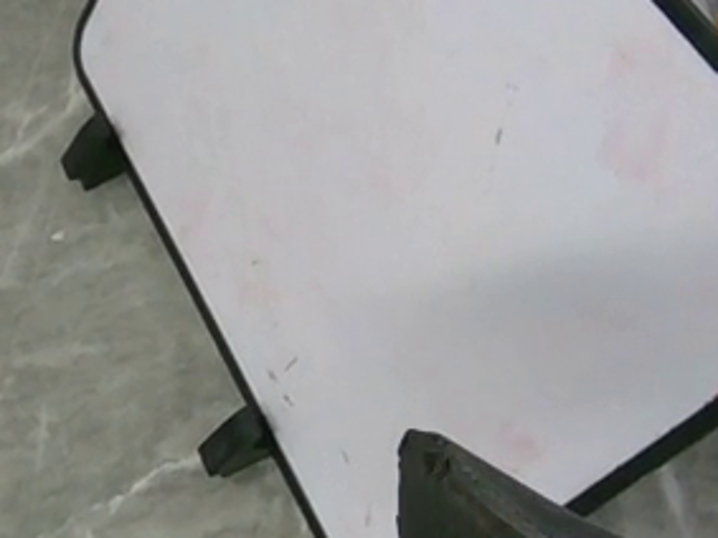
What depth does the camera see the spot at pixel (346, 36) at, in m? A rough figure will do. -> 0.38 m
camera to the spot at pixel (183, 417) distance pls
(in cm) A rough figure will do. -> 45 cm
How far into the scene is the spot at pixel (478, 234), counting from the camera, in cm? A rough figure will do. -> 34 cm
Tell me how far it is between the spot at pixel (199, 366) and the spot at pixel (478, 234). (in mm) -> 158 mm
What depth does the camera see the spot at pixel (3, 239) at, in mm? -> 489 mm
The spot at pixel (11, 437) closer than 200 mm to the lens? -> No
